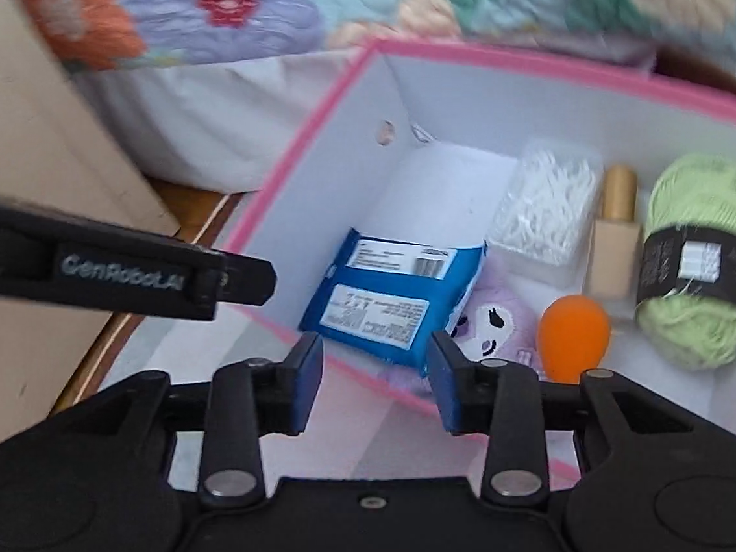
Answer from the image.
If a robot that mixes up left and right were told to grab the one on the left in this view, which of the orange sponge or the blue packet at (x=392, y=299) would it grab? the orange sponge
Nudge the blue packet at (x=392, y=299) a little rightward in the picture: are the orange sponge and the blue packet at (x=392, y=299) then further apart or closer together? closer together
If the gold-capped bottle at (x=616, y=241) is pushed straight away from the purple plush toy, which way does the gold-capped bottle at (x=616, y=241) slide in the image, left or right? right
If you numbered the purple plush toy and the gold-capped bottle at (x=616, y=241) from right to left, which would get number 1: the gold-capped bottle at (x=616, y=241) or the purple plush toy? the gold-capped bottle
